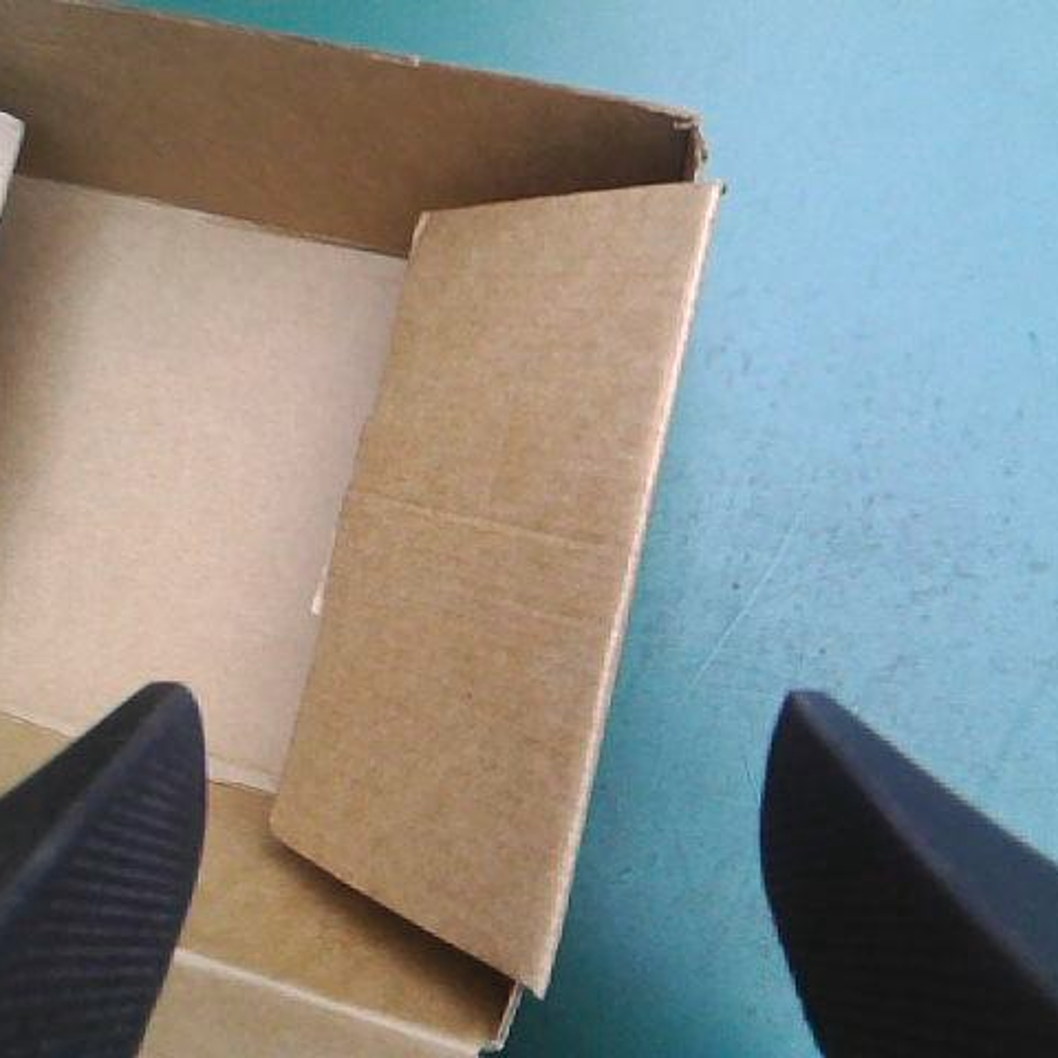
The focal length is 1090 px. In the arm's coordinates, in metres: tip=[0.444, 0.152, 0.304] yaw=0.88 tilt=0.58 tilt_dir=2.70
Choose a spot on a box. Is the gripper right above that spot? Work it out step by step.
Box: at (309, 439)
Where the gripper would land: (554, 737)
Offset right in the image ≈ -0.090 m
Offset up in the image ≈ 0.090 m
Image right, in the arm's axes = (cos(yaw), sin(yaw)) = (cos(0.88), sin(0.88)) = (0.637, 0.771)
Image up, in the arm's axes = (-sin(yaw), cos(yaw)) = (-0.771, 0.637)
Move = offset right × image right + offset up × image up = -0.090 × (0.637, 0.771) + 0.090 × (-0.771, 0.637) = (-0.127, -0.012) m
New position = tip + move = (0.444, 0.152) + (-0.127, -0.012) = (0.317, 0.140) m
Distance to move = √((-0.127)² + (-0.012)²) = 0.128 m
Lined up (within 0.02 m)? 0.128 ≥ 0.02, so no
